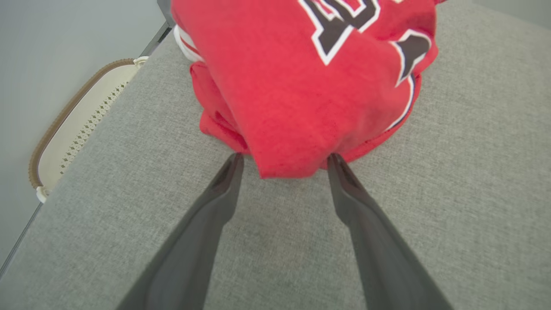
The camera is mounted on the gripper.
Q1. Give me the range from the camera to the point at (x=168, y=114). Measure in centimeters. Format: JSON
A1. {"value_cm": 15.5}

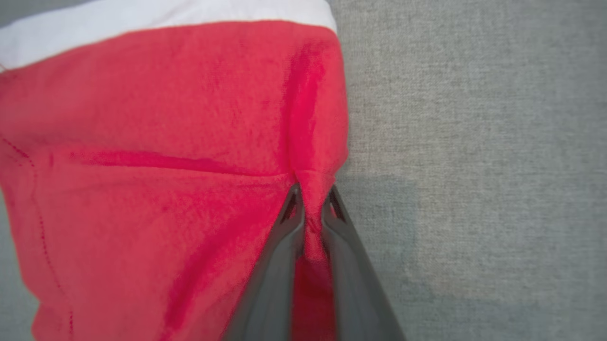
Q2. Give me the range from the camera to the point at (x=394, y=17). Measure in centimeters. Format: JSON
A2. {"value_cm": 12.1}

